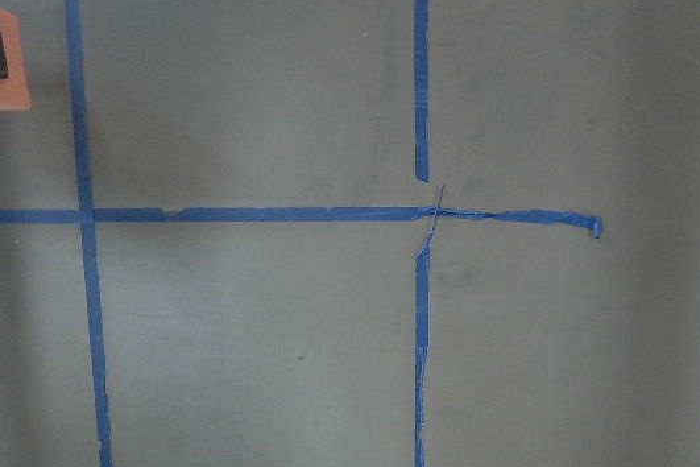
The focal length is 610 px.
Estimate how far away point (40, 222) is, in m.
0.436
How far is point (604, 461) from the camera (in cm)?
48.7
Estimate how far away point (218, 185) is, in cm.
43.8
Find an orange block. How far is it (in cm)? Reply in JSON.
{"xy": [13, 87], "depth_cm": 37.2}
